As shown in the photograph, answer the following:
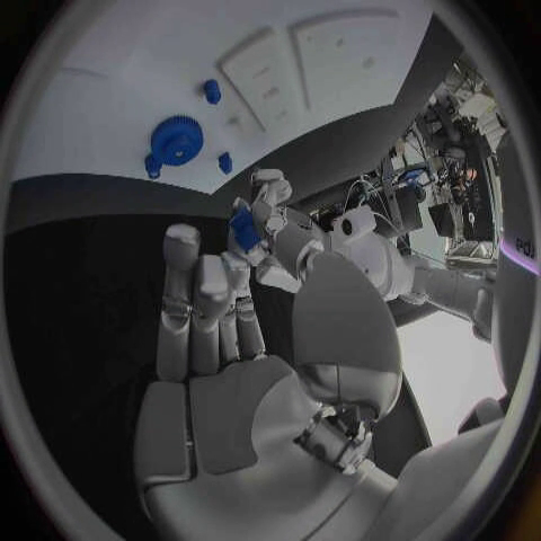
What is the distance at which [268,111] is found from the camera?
146mm

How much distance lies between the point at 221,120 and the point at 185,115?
4.2cm

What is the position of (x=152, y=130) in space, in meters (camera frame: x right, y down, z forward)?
(-0.112, -0.110, 0.103)

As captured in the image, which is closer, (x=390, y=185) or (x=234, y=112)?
(x=234, y=112)

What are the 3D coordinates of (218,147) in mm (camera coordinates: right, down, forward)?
(-64, -133, 177)

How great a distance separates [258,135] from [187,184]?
0.136 meters

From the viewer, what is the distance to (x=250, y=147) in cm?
20.5

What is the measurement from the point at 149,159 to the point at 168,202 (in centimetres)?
13.3

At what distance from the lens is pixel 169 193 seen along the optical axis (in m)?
0.228

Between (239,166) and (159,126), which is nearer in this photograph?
(159,126)

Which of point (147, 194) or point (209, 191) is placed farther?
point (209, 191)

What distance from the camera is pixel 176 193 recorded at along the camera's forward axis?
0.240 m

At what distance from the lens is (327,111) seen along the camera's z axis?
0.163m

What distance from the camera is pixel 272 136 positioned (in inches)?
7.78

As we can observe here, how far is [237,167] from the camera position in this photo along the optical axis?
246 millimetres

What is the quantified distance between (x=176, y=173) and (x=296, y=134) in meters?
0.191

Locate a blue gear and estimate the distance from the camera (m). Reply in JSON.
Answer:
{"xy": [175, 138], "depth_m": 0.119}

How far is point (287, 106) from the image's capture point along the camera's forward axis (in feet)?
0.478
